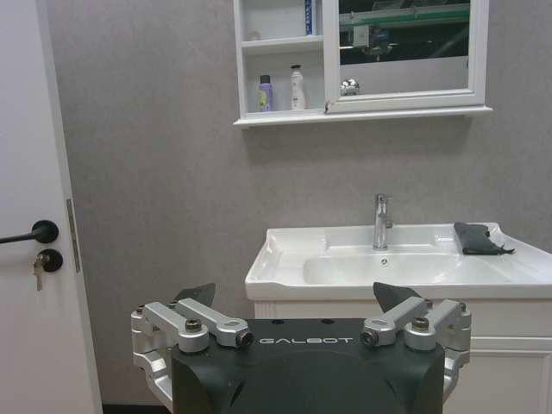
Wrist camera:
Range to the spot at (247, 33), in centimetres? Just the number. 114.4
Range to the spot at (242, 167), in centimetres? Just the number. 122.4
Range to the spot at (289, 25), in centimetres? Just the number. 113.0
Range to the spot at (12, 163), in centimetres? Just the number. 70.3
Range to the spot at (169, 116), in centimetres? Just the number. 122.2
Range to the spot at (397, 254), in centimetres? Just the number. 110.3
